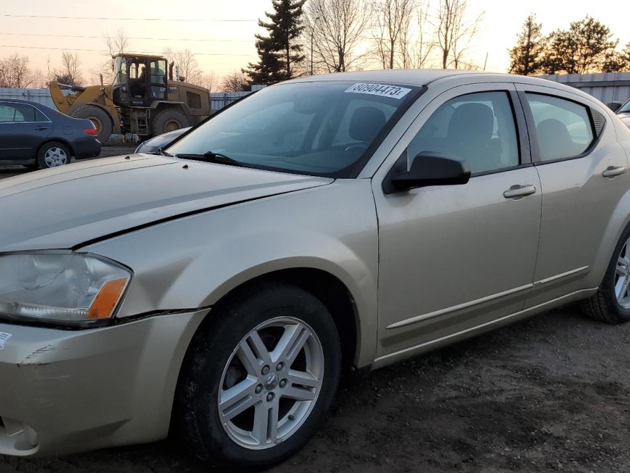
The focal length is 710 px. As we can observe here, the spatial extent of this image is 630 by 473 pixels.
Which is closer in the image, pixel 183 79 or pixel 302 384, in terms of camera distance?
pixel 302 384

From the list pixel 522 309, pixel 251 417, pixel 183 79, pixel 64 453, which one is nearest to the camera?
pixel 64 453

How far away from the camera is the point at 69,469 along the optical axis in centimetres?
269

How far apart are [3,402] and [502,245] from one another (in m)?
2.40

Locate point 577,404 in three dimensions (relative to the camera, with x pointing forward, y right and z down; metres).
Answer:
(3.48, 1.29, 0.82)

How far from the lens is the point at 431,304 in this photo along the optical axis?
10.6ft

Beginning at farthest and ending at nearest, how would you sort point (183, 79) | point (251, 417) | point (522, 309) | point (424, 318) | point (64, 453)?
point (183, 79) → point (522, 309) → point (424, 318) → point (251, 417) → point (64, 453)

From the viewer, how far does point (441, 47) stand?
42.9 m

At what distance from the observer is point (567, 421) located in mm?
3289

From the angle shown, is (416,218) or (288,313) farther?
(416,218)

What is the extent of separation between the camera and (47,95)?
3194 cm

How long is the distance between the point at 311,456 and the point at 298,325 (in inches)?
23.0

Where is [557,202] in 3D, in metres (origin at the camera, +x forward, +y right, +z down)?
(3.87, 1.31, -0.18)

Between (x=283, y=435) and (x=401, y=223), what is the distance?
1.01 m

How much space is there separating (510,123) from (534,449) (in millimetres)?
1711

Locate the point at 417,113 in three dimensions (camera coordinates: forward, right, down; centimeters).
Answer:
(330, 47, -57)

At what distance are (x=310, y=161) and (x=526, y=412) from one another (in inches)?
61.5

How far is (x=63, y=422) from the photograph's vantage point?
7.21 feet

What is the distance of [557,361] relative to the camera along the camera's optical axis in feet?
13.3

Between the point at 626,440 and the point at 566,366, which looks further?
the point at 566,366

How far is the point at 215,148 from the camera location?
3571mm

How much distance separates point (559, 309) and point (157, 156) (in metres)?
3.04

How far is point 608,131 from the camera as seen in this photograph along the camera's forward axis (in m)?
4.52
